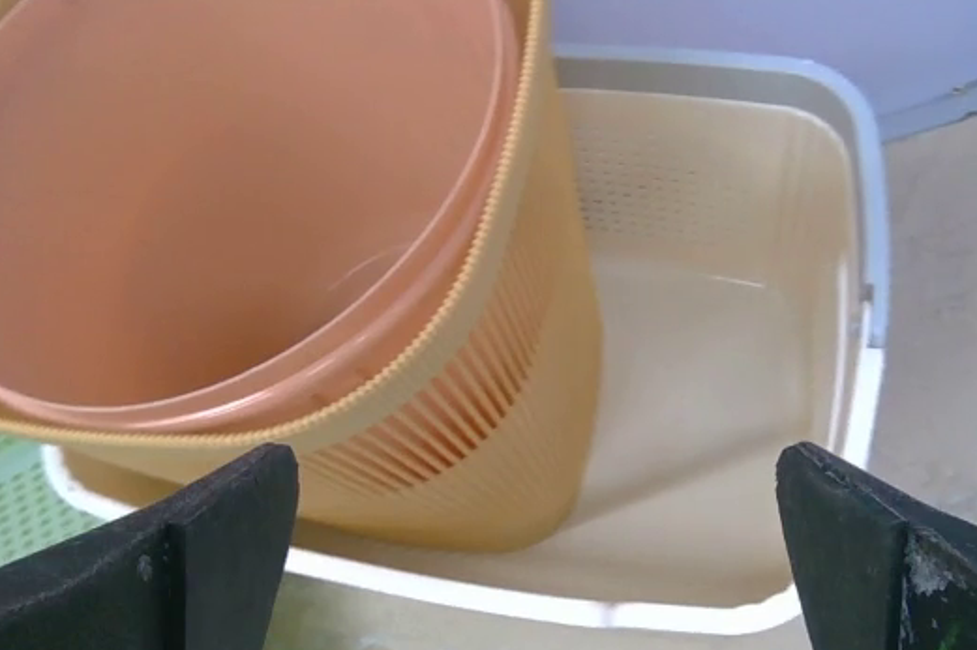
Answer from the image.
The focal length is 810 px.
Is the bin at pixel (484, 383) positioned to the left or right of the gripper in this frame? Left.
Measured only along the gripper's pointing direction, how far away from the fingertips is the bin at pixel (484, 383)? Roughly 10 centimetres.
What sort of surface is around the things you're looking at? They seem to be on a plain, pale beige or greyish surface.
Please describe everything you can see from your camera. A round, orange-pink plastic container sits inside a yellowish-tan one with slotted sides, and both are inside or over a larger cream container with a pale rim. Part of a green perforated item shows at the left, and there is a pale bluish-purple area at the top. The two dark fingers of my gripper reach in from the bottom corners.
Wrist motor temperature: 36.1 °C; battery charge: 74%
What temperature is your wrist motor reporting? My wrist motor is reporting 36.1 °C.
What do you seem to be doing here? I seem to be handling or sorting plastic containers, with my open gripper held over them.
